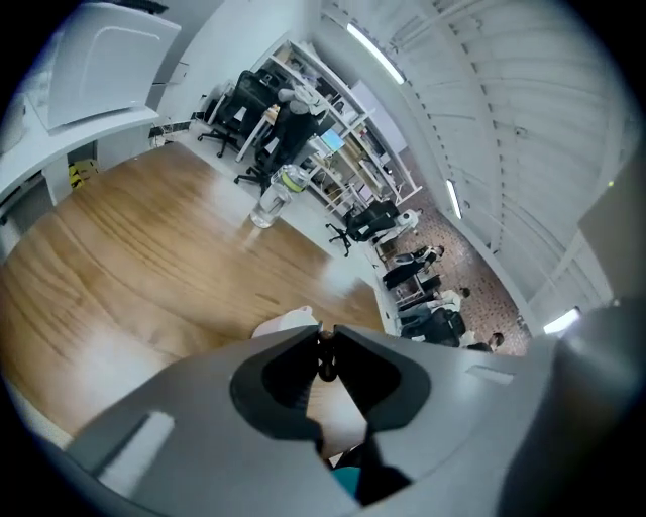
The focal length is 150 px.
How far is the thin dark handle at [325, 366] from me, looking through this camera?
approx. 0.091 metres
From this vantage point, how far off is the point at [423, 364]?
approx. 0.045 metres
So how far away from us is the point at [442, 357] in this picture?
approx. 0.046 metres
Find the depth of the point at [331, 364].
approx. 0.091 metres
Where along the depth axis is the point at [324, 374], counting from the camera?
approx. 0.090 metres
Measure the thin dark handle at [325, 366] to the point at [331, 364], straight line.
approx. 0.004 metres
What distance is there between the point at [442, 357] and the point at [324, 374]?
approx. 0.076 metres
